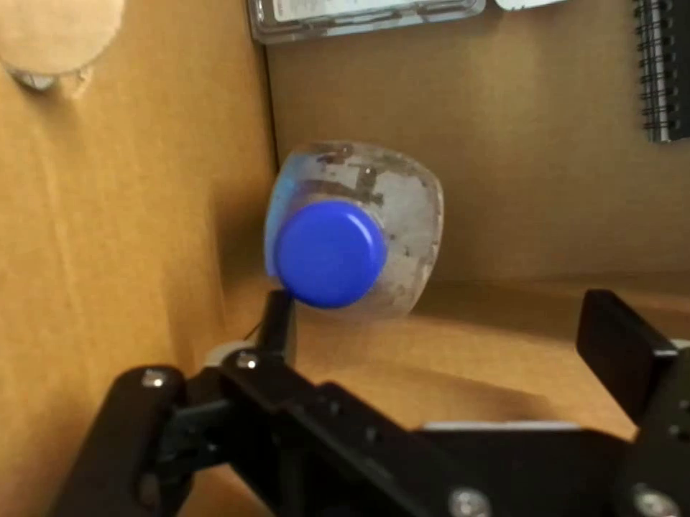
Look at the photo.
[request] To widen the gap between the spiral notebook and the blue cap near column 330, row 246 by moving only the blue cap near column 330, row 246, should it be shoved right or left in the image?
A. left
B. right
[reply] A
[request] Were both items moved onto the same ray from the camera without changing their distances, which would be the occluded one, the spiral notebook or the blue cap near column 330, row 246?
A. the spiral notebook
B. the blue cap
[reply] A
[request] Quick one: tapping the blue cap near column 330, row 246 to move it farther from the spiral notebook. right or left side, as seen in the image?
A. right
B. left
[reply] A
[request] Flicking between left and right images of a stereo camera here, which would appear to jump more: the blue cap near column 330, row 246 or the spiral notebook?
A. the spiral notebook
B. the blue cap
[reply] B
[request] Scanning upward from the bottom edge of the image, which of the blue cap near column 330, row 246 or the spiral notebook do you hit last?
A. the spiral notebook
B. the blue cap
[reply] A
